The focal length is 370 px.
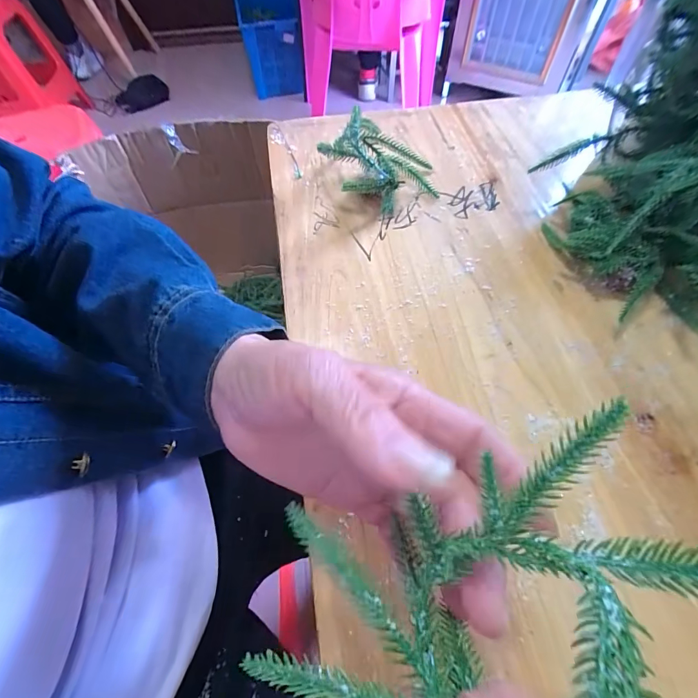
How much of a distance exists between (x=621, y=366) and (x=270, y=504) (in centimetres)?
33.8

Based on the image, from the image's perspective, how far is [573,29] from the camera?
57.07 inches

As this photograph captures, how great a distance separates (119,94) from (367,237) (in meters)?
2.337

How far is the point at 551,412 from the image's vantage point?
0.869 feet

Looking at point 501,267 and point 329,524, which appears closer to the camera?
point 329,524

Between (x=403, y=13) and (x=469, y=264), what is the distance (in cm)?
143.1

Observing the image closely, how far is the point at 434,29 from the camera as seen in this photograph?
1581 millimetres

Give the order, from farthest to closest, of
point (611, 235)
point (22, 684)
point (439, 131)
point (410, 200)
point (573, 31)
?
point (573, 31) > point (439, 131) > point (410, 200) > point (611, 235) > point (22, 684)

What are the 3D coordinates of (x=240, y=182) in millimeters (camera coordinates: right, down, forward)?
(-295, -452, 998)

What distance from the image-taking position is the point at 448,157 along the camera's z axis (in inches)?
16.57

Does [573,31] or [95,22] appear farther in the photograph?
[95,22]

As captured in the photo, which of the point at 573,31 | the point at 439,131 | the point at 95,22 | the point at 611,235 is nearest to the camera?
the point at 611,235

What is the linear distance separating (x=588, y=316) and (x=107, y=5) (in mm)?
2725

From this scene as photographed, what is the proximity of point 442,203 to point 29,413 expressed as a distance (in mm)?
368

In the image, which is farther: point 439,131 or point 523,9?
point 523,9

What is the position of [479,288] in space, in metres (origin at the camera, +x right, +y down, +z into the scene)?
(0.115, -0.053, 0.323)

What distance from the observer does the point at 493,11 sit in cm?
148.1

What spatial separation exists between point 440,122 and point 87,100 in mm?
2191

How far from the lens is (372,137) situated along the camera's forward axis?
37.7 centimetres

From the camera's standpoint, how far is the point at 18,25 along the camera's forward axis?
1638 mm

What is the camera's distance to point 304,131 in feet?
1.432

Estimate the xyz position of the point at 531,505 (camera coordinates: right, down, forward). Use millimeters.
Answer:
(59, 50, 118)

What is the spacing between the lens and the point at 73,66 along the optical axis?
189.3cm
